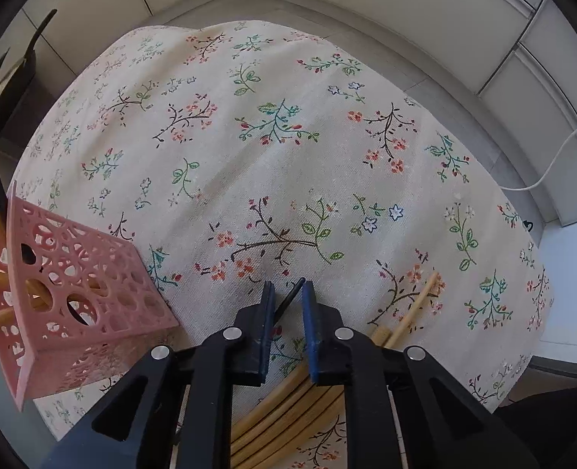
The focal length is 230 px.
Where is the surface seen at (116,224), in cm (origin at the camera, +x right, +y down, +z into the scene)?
(-12.8, -0.7, 14.0)

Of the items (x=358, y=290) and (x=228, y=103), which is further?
(x=228, y=103)

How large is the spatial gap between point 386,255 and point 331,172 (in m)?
0.059

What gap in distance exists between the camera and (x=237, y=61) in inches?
6.42

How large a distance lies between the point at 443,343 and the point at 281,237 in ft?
0.410

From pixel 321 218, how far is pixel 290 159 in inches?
1.63

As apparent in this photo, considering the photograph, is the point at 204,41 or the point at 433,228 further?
the point at 204,41

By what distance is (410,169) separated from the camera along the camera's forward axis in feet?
0.442

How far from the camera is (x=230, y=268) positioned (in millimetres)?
128

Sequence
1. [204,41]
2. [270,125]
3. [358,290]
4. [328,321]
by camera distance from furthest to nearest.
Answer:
1. [204,41]
2. [270,125]
3. [358,290]
4. [328,321]

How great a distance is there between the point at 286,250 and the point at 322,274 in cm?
2.4

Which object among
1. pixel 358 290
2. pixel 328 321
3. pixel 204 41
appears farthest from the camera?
pixel 204 41

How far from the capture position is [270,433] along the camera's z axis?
0.348 ft

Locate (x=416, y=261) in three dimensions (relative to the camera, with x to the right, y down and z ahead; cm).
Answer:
(7.6, 1.6, 12.4)

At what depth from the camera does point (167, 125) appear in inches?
6.00

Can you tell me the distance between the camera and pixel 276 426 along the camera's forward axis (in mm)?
107

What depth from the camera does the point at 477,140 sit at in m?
0.429

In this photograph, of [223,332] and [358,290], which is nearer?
[223,332]

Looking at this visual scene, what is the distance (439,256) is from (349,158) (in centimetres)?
8.4

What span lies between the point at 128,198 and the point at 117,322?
0.103m

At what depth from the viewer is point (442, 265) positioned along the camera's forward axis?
0.124m

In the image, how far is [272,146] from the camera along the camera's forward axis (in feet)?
0.467

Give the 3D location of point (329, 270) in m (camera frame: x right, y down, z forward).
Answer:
(0.022, 0.020, 0.126)
